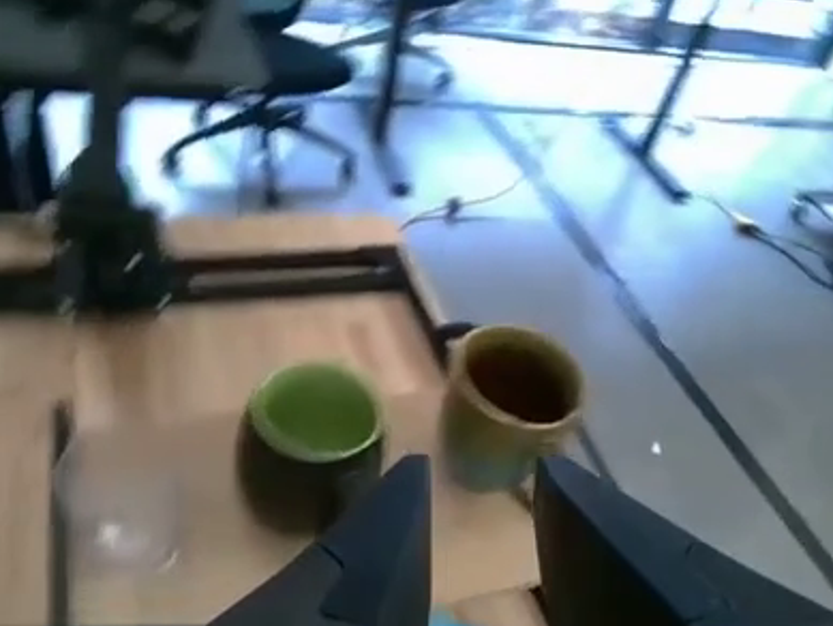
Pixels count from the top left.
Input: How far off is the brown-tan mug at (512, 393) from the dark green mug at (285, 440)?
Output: Looks like 18.9 centimetres.
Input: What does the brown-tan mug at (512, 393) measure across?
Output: 10.0 centimetres wide.
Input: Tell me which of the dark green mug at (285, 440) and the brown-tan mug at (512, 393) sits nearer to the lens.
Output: I'd say the dark green mug.
